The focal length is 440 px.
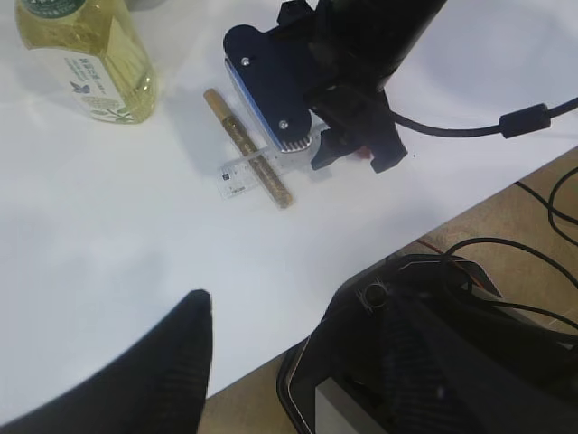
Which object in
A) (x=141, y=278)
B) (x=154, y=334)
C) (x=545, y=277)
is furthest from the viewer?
(x=545, y=277)

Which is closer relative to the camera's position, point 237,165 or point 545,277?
point 237,165

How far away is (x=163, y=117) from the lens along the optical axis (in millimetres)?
410

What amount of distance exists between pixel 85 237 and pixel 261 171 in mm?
161

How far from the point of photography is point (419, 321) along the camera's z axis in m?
0.10

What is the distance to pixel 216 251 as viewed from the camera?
0.39 meters

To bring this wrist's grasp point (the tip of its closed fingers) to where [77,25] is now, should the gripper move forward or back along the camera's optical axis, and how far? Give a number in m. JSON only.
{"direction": "forward", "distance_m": 0.152}

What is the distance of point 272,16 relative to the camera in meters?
0.44

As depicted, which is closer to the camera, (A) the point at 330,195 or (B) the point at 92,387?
(B) the point at 92,387

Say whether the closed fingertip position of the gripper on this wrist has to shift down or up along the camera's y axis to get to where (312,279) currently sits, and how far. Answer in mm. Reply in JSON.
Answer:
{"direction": "down", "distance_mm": 37}

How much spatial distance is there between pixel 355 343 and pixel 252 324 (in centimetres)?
67.8

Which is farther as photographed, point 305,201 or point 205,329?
point 305,201

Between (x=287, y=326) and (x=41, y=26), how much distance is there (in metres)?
0.28

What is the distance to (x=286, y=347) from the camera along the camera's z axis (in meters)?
0.38

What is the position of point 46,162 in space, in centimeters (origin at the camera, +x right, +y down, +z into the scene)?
(-21.3, -3.4, 39.3)

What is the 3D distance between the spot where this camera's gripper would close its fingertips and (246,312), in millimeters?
272

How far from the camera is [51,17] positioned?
0.26m

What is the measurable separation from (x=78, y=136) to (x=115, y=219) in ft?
0.27

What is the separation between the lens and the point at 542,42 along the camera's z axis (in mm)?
454

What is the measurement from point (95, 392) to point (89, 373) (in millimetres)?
336

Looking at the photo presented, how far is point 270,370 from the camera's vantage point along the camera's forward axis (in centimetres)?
108.9

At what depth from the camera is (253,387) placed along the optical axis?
107.8 centimetres

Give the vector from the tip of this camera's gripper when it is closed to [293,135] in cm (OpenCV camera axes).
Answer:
(0.0, -6.7, 11.9)

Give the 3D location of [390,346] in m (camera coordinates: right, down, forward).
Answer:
(0.025, 0.036, 0.110)

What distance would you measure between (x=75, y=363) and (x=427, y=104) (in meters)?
0.39

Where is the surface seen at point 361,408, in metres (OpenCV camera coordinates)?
(0.130, 0.373, 0.809)

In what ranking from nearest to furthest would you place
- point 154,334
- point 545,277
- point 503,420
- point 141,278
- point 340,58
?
point 503,420, point 154,334, point 340,58, point 141,278, point 545,277
